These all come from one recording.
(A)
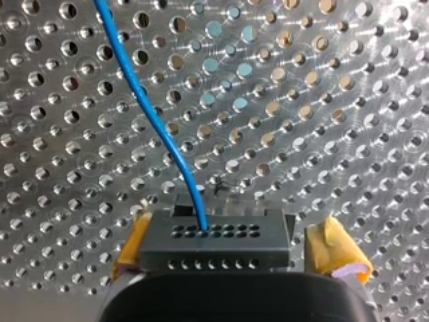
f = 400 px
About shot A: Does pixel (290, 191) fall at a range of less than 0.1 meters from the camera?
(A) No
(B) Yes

A

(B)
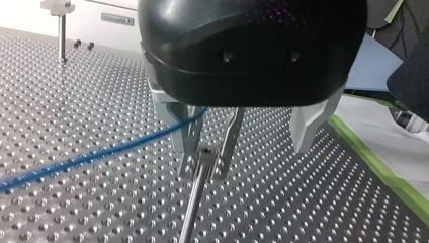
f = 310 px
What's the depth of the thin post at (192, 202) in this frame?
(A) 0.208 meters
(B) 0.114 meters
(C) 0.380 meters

A

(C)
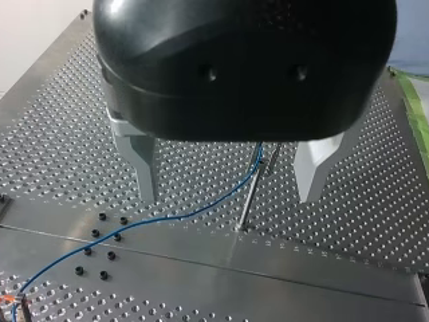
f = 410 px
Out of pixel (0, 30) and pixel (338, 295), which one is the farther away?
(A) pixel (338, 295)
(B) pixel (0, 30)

B

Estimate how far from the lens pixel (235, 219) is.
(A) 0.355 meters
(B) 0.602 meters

B

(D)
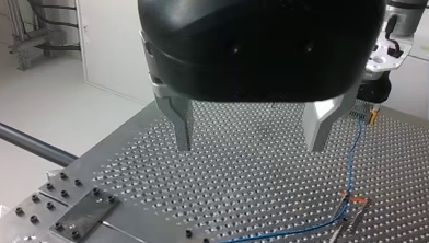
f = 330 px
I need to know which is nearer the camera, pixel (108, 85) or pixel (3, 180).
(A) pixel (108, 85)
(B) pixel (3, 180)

B

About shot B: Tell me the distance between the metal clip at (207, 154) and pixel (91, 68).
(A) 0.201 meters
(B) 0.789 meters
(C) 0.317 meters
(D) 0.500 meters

D

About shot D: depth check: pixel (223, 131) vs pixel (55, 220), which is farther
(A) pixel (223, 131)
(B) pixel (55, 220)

A

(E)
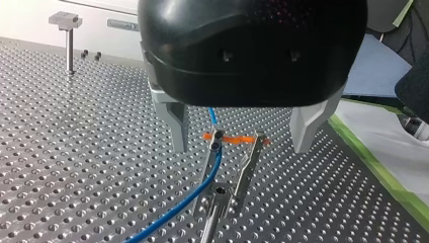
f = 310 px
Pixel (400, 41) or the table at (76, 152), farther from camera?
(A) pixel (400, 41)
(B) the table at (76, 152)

A

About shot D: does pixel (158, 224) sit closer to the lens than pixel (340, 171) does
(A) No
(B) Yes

B

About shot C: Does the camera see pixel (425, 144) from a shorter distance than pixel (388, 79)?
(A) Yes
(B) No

A

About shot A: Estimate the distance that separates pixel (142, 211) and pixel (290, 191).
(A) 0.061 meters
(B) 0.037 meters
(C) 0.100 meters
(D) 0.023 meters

C

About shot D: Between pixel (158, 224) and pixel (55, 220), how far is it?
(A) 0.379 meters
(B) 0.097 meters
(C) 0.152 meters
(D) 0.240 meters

C

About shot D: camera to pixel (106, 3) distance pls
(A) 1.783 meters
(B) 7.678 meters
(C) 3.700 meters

A

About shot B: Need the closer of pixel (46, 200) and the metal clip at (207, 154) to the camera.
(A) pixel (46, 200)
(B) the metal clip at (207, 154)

B

